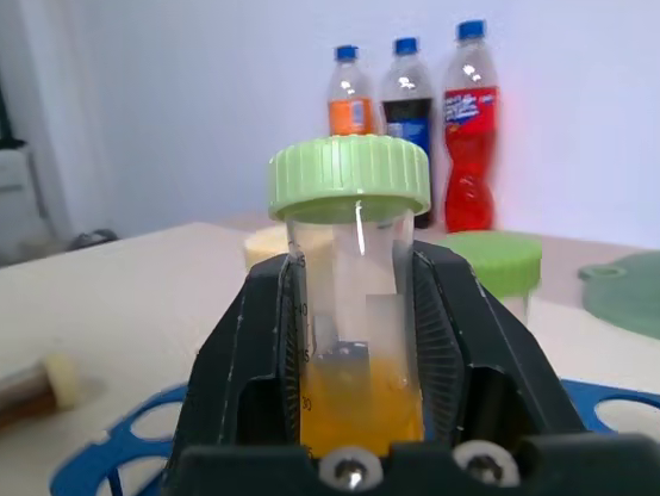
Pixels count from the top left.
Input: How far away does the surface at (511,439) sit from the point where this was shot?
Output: roughly 6.7 cm
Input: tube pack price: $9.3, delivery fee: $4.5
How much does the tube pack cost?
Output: $9.3
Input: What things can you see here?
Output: Capped tubes, soda bottles, a black gripper, blue rack
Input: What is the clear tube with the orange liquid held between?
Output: It is held between the two black fingers of the gripper.
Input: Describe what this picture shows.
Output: A black gripper holds a clear, green-capped tube of orange liquid above a table, with three soda bottles standing by the wall behind it.
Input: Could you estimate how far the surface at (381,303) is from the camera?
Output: roughly 8.9 cm
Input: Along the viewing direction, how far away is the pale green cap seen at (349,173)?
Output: roughly 8.3 cm
